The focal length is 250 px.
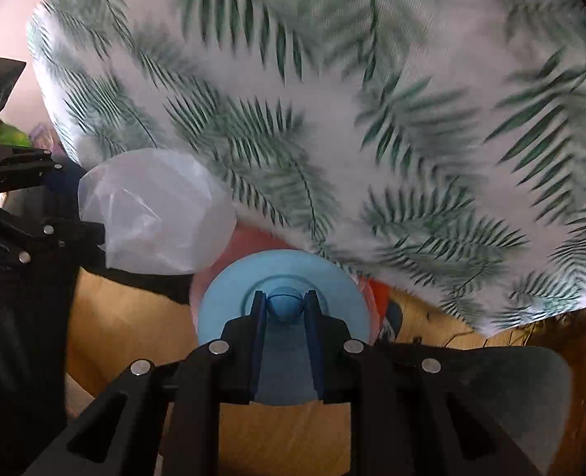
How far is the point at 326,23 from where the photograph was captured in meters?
0.09

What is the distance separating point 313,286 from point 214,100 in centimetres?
15.7

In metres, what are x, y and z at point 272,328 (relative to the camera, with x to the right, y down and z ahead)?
(-0.010, 0.044, 0.118)

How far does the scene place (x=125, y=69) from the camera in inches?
6.12

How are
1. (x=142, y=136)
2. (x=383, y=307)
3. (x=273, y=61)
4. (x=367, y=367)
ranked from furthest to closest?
(x=383, y=307), (x=142, y=136), (x=273, y=61), (x=367, y=367)

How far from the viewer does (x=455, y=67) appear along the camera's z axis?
0.08 meters

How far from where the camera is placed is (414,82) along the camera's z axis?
95 mm

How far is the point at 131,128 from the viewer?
0.778 feet

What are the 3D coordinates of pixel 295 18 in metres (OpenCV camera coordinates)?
(0.003, -0.107, 0.090)

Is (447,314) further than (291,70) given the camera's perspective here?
Yes

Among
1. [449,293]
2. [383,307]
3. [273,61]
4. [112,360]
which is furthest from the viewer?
[112,360]

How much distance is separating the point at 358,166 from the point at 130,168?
16.0 cm

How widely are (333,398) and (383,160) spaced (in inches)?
5.94

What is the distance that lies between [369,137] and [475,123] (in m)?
0.07

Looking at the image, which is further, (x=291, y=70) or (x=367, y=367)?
(x=291, y=70)

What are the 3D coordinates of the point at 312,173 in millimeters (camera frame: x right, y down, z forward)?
(17, -55, 214)

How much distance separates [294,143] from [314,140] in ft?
0.06

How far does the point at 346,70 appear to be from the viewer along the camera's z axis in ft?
0.36

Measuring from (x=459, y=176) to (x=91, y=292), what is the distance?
1048 mm

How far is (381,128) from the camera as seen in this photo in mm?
138

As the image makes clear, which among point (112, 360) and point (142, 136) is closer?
point (142, 136)

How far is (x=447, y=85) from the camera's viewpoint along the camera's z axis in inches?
3.37

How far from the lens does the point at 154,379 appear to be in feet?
0.19
